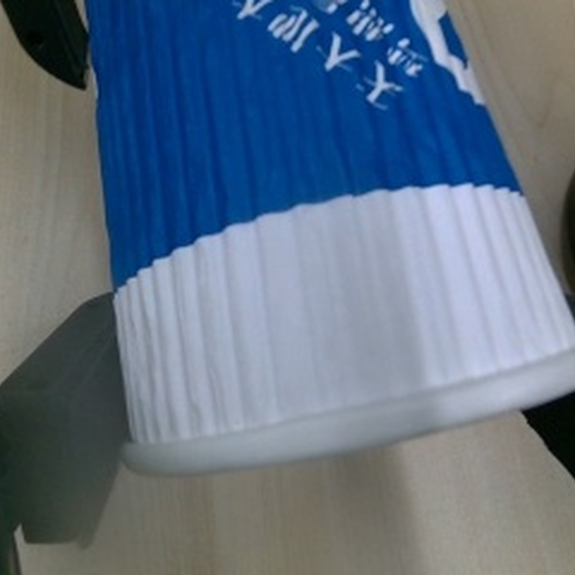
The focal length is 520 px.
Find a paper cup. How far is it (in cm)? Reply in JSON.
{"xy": [343, 317], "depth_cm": 5.3}
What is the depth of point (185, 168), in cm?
5.8
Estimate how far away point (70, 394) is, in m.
0.064
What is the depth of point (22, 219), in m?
0.180
